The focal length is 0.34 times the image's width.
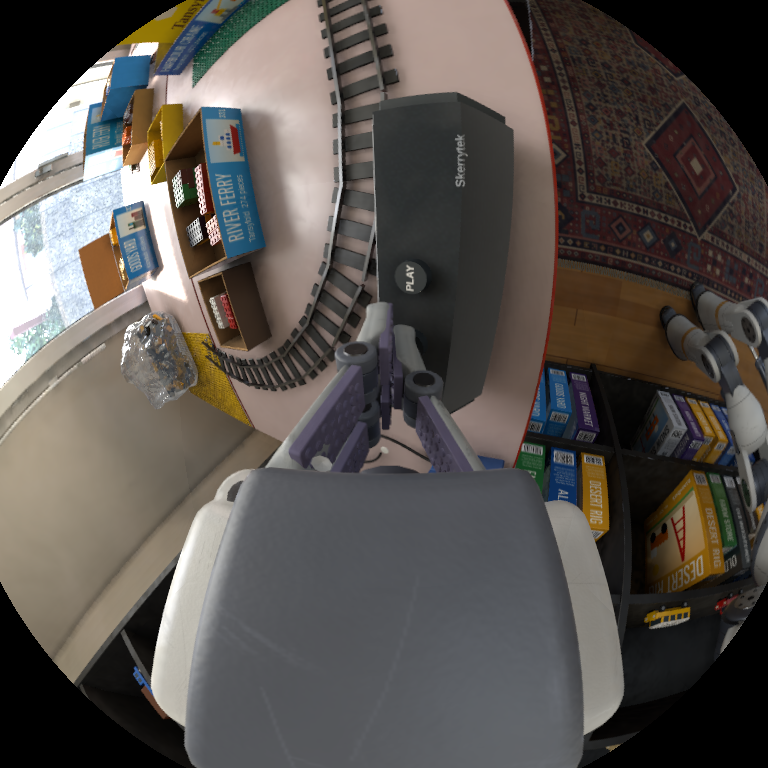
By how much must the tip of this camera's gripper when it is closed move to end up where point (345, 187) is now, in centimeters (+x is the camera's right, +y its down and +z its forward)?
(-3.6, -15.1, 4.3)

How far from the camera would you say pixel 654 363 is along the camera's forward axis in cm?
59.8

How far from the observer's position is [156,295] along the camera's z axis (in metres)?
0.528

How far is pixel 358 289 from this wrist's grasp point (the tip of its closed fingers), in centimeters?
11.9

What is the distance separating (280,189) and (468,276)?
226mm

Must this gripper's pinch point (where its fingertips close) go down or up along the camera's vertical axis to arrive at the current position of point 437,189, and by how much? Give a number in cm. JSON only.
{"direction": "up", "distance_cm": 7.4}

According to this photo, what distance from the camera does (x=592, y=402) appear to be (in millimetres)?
624

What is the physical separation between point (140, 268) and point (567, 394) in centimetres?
124.1

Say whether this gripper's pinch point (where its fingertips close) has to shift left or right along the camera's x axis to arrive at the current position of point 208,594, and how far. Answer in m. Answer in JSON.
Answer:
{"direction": "left", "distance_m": 0.018}

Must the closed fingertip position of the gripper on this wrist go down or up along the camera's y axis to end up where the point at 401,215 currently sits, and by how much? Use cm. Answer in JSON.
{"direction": "up", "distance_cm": 6.7}

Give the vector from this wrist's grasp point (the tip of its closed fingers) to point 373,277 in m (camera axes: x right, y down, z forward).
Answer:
(-0.013, -0.080, 0.088)

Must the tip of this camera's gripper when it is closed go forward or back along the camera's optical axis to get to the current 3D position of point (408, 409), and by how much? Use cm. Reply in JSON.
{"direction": "back", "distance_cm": 3.2}

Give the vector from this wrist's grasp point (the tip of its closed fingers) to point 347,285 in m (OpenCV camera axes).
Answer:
(-0.038, -0.078, 0.102)

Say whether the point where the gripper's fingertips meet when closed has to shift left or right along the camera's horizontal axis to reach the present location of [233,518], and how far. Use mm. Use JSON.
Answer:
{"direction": "left", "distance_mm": 18}

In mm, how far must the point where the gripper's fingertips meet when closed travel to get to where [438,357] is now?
31

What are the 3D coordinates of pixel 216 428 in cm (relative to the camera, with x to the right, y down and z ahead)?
(-77.5, 20.6, 102.1)

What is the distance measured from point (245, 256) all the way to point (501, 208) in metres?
0.306

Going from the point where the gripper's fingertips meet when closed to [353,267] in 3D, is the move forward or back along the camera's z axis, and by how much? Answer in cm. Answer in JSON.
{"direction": "forward", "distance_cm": 8.8}

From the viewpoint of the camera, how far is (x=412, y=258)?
12.1cm

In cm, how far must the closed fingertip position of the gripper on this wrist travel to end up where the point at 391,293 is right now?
3.5
